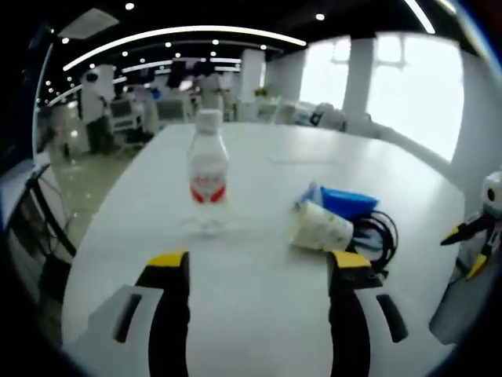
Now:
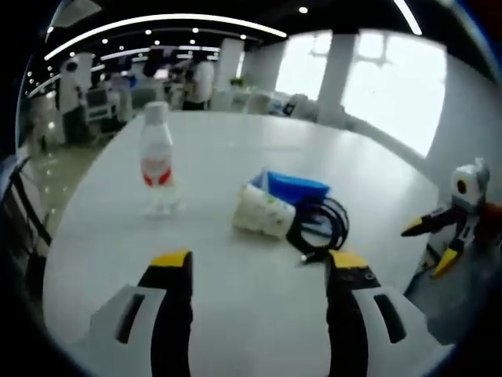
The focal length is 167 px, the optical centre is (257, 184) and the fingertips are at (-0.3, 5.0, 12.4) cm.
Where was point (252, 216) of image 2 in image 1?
[314, 235]
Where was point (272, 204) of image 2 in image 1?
[332, 222]
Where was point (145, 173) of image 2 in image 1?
[195, 190]
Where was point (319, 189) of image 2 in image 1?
[368, 203]
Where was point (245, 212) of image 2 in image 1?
[307, 232]
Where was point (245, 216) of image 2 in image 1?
[307, 235]
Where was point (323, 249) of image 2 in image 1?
[376, 263]
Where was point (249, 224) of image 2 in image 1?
[310, 243]
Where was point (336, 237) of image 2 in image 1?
[386, 250]
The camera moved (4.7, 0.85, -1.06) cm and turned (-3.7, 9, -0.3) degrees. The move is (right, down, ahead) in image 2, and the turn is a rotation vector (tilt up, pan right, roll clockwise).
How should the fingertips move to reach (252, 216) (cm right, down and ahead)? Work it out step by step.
In image 1: (314, 235)
Lens distortion: too large to triangulate
Depth by eye ≈ 21.8 cm
Right of the camera = (x - centre x) * depth / focal length = (252 - 257) * 21.8 / 167 = -0.7 cm
Down from the camera = (y - centre y) * depth / focal length = (216 - 184) * 21.8 / 167 = 4.2 cm
Offset = (right, down, depth) - fingertips = (-0.7, 4.2, 21.8) - (-0.3, 5.0, 12.4) = (-0.4, -0.8, 9.4) cm
Between the fingers? no
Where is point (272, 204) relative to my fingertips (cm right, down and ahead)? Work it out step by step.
In image 1: (332, 222)
Lens distortion: too large to triangulate
Depth by eye ≈ 22.9 cm
Right of the camera = (x - centre x) * depth / focal length = (272 - 257) * 22.9 / 167 = 2.1 cm
Down from the camera = (y - centre y) * depth / focal length = (204 - 184) * 22.9 / 167 = 2.7 cm
Offset = (right, down, depth) - fingertips = (2.1, 2.7, 22.9) - (-0.3, 5.0, 12.4) = (2.4, -2.3, 10.5) cm
Between the fingers? no
